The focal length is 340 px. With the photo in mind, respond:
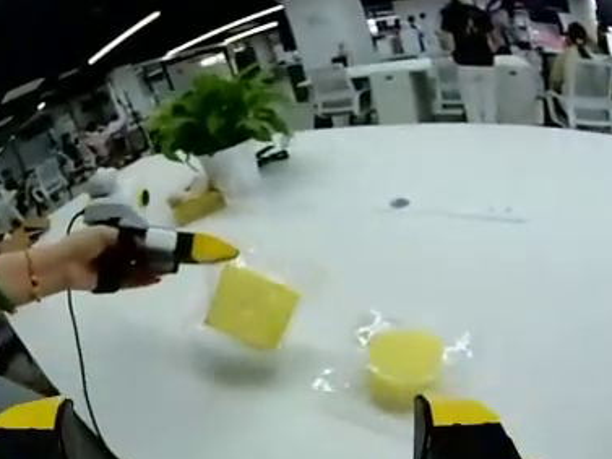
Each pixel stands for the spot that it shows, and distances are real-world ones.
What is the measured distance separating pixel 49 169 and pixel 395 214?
5.290 m

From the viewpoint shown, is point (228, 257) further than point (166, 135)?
No

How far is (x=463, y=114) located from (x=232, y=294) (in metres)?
2.985

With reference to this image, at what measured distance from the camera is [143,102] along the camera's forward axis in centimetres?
490.6

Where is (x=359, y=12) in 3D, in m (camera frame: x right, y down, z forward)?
(1.032, -3.546, 4.788)

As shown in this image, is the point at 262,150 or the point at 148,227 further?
the point at 262,150

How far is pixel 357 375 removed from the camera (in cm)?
33.5

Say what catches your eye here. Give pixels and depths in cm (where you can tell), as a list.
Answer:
- white table (565, 307)
- square yellow block (254, 305): 34.4 cm
- round yellow block (405, 357): 29.9 cm

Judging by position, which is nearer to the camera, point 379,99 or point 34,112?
point 379,99

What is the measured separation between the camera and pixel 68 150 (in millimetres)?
4386

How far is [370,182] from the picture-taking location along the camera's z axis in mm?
754

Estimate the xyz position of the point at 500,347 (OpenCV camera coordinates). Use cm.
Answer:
(21.7, 12.0, 31.4)

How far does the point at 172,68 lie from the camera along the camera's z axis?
4918 mm

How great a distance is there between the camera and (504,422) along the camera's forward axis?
241mm

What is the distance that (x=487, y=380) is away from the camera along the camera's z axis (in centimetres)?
28.6

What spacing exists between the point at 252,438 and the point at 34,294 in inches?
10.65

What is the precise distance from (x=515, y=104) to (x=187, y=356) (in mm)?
3100

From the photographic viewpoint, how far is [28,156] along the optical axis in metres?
4.045
